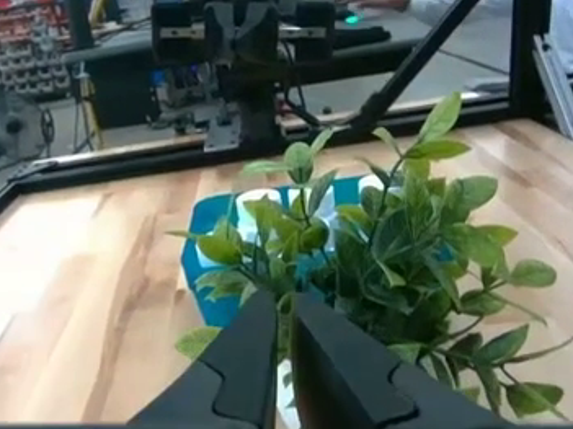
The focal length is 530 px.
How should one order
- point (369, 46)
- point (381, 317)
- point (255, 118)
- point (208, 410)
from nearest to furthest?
point (208, 410) → point (381, 317) → point (255, 118) → point (369, 46)

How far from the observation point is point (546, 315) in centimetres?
38.9

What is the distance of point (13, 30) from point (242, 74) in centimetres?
370.8

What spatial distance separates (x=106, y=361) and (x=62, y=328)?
2.82 inches

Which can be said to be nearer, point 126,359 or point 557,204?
point 126,359

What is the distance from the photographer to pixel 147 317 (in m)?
0.450

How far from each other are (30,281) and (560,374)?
47.6 centimetres

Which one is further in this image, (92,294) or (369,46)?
(369,46)

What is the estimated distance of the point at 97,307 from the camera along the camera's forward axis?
0.468 metres

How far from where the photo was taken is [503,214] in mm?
526

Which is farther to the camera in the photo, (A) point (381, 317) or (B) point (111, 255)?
(B) point (111, 255)

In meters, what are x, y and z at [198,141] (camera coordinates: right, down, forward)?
(-0.136, -0.112, 0.802)

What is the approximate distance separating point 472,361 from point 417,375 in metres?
0.162

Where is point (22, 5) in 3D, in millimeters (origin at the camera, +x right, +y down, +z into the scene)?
(-1914, -1516, 3660)

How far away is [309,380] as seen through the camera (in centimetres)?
8.5

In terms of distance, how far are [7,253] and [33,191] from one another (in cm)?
19.7

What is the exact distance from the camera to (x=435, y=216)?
221 millimetres

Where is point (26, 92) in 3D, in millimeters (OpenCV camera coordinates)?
(-1921, -908, 3745)

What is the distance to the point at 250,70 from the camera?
0.692 metres

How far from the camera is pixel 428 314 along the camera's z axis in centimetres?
21.8

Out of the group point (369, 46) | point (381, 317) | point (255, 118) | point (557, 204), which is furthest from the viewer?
point (369, 46)

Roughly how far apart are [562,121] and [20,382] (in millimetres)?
697

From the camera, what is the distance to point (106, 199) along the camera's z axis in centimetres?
69.4
